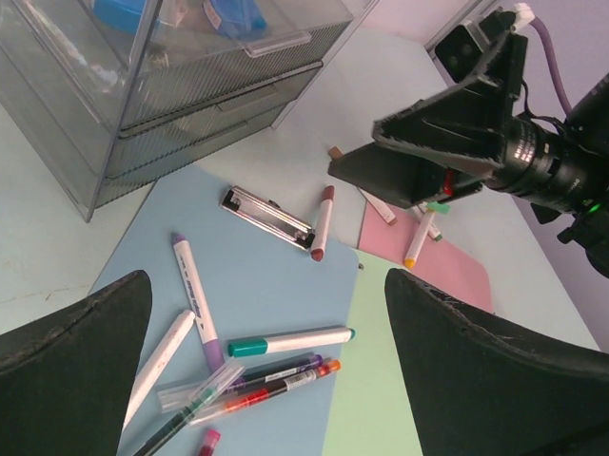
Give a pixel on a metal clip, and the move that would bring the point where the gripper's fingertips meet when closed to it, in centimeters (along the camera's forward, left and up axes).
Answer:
(266,217), offset (25.0, 2.3, 2.9)

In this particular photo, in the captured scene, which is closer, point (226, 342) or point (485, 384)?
point (485, 384)

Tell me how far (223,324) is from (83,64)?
214 mm

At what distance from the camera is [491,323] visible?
95mm

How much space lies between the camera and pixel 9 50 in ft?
0.872

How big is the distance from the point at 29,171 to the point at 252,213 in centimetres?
19.1

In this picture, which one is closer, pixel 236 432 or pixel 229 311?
pixel 236 432

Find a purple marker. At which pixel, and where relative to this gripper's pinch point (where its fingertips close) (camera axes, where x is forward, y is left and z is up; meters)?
(193, 285), offset (0.176, 0.076, -0.028)

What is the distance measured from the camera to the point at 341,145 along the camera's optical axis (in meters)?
0.543

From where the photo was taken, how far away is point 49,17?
22.1cm

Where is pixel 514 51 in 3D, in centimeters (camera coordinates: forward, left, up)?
(27.9, -13.7, 11.6)

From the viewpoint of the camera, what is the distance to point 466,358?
9.1 cm

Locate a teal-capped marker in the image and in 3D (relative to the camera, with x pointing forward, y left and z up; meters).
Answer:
(293, 340), at (0.348, 0.010, -0.096)

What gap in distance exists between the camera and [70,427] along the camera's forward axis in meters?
0.086

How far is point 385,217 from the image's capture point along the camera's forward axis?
0.513 m

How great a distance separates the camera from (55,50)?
9.09 inches

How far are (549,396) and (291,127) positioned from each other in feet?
1.531

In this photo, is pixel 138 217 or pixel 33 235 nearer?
pixel 33 235

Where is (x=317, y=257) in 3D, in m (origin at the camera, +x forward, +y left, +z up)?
(0.391, -0.011, -0.029)

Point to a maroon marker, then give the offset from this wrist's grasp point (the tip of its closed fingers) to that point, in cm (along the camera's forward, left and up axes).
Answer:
[322,220], offset (28.1, -3.1, 2.6)

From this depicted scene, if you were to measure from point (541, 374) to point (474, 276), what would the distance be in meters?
0.539
